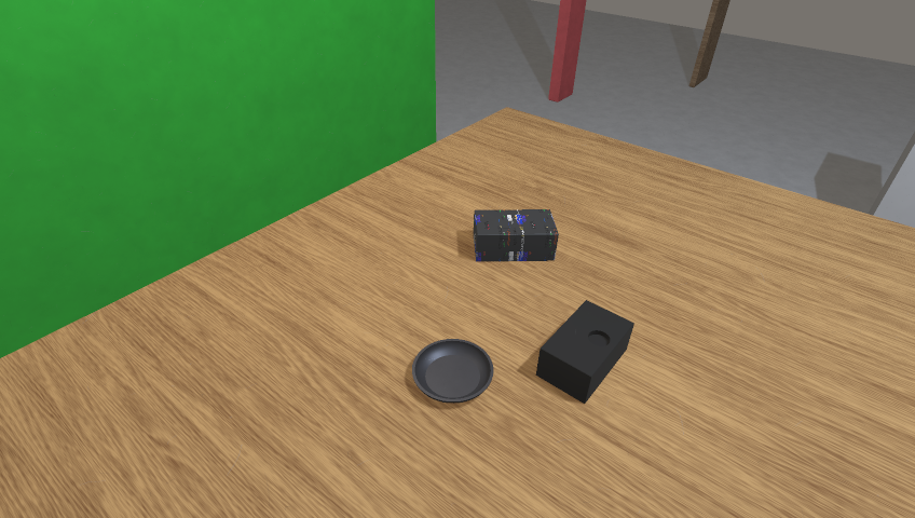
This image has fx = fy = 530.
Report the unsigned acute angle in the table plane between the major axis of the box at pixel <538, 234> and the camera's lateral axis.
2°

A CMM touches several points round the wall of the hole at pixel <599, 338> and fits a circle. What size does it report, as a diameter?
2.2cm

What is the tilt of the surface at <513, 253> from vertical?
0°

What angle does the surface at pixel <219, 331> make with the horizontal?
0°

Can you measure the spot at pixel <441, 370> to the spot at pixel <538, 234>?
22.7cm

